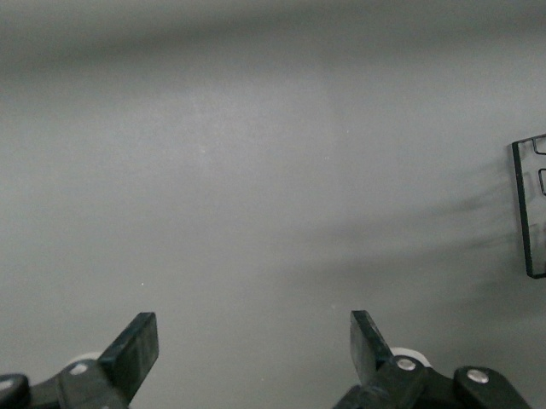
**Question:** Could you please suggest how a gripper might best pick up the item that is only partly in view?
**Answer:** Gently pinch an exposed outer bar.

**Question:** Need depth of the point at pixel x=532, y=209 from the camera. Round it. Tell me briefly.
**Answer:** Around 0.53 metres.

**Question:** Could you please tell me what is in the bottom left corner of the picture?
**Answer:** It is a dark gripper finger with visible metal screws.

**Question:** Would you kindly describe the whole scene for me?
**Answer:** The photo shows a mostly empty, plain grey surface with soft shadows across it. Two dark gripper fingers with metal screws reach in from the bottom, and part of a black frame-like object is visible at the right edge.

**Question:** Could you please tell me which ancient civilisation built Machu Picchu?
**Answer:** Machu Picchu was built by the Inca civilisation.

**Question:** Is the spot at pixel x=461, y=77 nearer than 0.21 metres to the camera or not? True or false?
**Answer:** False.

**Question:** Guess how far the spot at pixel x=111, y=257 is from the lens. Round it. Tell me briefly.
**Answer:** 0.56 metres.

